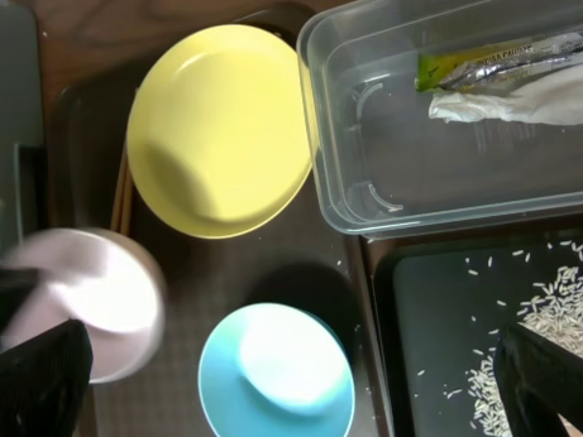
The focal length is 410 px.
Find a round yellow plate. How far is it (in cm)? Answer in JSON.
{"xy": [219, 157], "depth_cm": 37.1}
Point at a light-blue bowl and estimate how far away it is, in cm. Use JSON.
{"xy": [247, 412], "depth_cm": 32.9}
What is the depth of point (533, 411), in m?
0.083
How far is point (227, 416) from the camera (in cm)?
31.7
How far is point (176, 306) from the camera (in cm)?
37.7
